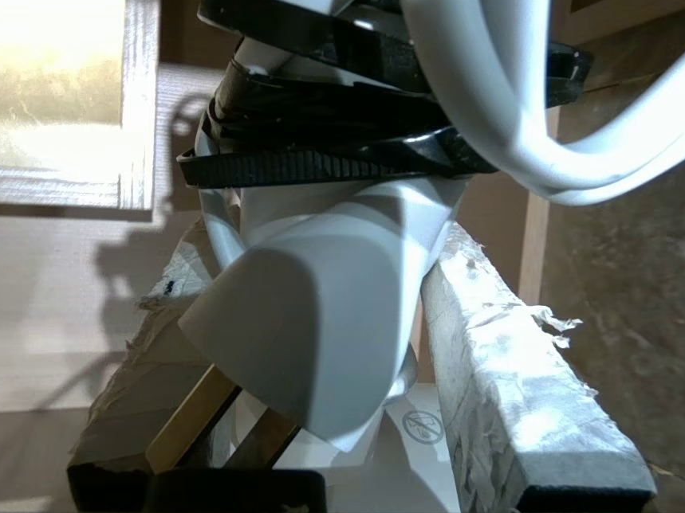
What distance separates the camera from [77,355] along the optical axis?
368 millimetres

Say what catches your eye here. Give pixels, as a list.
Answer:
- hair dryer (316, 334)

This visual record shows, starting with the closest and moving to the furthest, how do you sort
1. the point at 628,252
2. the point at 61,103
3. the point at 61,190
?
the point at 61,190 → the point at 61,103 → the point at 628,252

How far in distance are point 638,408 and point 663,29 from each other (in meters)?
0.28

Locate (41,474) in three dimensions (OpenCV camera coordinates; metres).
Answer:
(-0.183, 0.133, 0.295)

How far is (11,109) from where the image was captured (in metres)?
0.34

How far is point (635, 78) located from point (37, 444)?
509 mm

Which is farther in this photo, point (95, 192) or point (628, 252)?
point (628, 252)

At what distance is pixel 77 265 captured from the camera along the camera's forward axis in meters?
0.36

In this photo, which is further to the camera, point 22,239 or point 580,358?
point 580,358

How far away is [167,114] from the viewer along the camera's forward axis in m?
0.37

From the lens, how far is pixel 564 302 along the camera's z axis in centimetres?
48.2

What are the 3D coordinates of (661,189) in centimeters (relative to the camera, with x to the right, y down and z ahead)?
(23.3, -4.9, 40.5)

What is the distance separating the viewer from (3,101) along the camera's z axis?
1.118 feet

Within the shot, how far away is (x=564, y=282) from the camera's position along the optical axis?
482 millimetres

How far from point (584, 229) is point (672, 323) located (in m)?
0.10

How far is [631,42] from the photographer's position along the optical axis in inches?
16.52

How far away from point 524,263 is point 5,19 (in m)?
0.41
